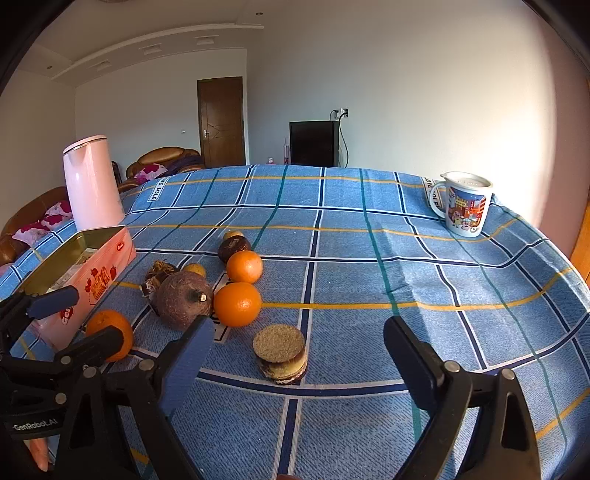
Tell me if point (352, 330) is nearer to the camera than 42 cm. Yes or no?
Yes.
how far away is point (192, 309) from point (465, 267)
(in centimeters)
30.9 cm.
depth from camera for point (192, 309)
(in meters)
0.151 m.
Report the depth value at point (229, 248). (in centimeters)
24.9 cm.
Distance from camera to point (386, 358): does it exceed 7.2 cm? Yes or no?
Yes.
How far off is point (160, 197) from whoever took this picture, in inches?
17.6 in.
